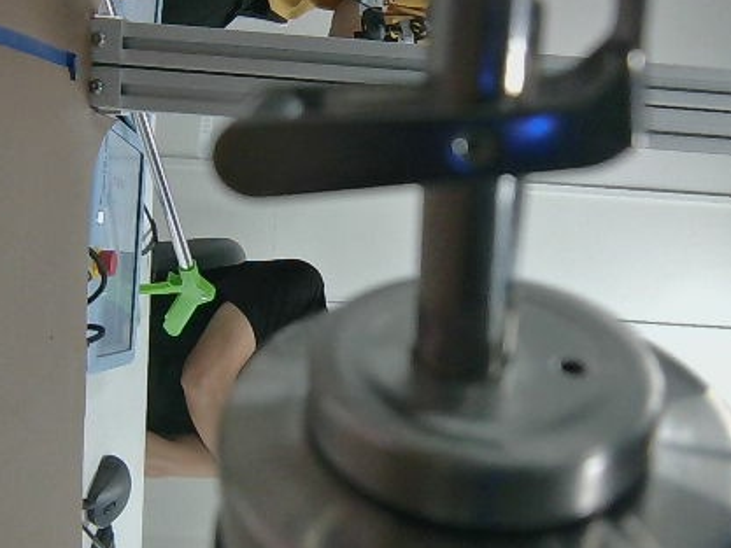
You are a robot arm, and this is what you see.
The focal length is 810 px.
**Question:** How far is it from the surface at (x=600, y=140) over to the surface at (x=23, y=344)? A rough figure will do.
**Answer:** Approximately 445 mm

**Question:** Checking: how far is the surface at (x=78, y=503) from my camera right now? A rough figure will do.
**Answer:** Approximately 628 mm

**Question:** What's the depth of the surface at (x=81, y=224) in this frame? A rough figure will do.
**Answer:** Approximately 587 mm

